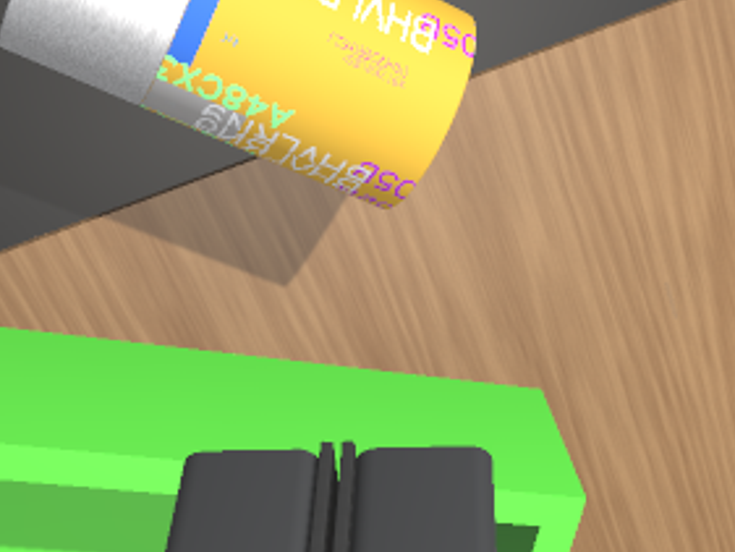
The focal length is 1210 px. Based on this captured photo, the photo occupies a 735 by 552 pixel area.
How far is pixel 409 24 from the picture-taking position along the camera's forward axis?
0.568ft

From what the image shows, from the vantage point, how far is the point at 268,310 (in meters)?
0.221

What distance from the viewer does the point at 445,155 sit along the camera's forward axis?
0.692 feet

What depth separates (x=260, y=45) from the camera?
0.166 m

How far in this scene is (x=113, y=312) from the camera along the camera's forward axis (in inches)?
8.61

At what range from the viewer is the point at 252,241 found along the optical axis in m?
0.215

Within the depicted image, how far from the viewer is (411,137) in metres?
0.174

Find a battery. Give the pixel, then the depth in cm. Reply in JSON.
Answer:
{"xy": [236, 24], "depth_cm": 16.5}
